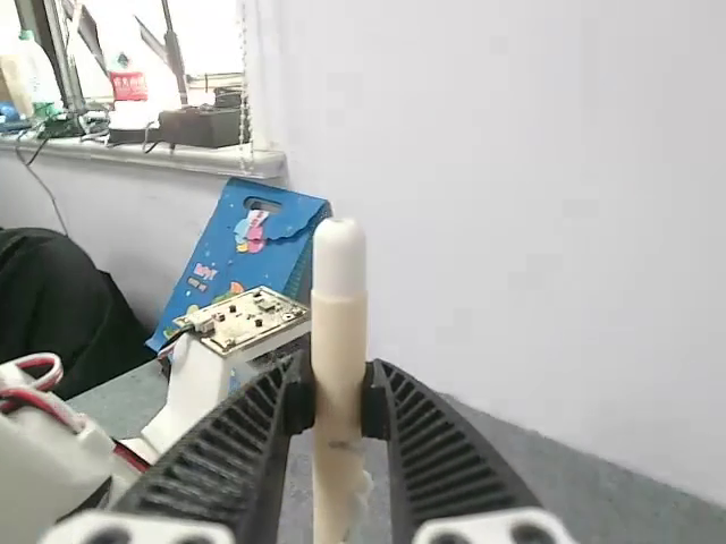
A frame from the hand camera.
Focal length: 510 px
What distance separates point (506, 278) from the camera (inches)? 20.3
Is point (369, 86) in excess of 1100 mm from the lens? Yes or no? no
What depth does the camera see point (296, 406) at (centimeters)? 11.5
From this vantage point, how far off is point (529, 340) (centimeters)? 52.1
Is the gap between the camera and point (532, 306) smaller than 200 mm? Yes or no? no
